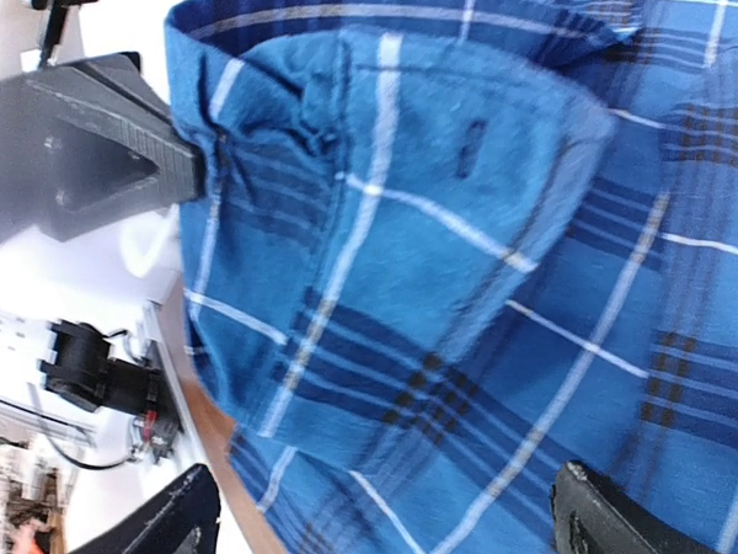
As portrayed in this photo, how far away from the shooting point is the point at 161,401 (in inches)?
16.91

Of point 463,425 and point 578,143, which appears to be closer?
point 578,143

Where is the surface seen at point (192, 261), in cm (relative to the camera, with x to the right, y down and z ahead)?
(-5.8, -0.5, 12.9)

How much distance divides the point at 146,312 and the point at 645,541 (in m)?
0.70

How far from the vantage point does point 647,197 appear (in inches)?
6.73

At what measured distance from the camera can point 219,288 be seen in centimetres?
13.3

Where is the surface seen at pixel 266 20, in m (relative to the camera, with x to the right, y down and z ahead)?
(-0.030, -0.073, 0.101)

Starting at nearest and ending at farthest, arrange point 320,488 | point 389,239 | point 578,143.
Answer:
point 578,143, point 389,239, point 320,488

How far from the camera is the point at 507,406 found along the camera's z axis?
0.585ft

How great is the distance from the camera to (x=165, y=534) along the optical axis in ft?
0.22

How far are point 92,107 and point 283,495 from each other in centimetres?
22.3

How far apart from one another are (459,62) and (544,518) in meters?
0.17

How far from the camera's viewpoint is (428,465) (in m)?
0.19

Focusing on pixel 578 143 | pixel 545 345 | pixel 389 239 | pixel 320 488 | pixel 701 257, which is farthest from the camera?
pixel 320 488

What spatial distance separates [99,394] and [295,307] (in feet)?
1.29

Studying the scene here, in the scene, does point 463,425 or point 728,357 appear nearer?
point 728,357

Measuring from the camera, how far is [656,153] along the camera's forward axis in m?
0.17

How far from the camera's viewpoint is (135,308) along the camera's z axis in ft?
2.06

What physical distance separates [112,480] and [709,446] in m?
0.67

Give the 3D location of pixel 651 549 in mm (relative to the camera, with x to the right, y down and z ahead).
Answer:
(48, 48, 50)

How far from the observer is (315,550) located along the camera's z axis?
0.667 ft

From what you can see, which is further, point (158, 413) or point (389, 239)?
point (158, 413)

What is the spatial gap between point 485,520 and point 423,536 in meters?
0.03
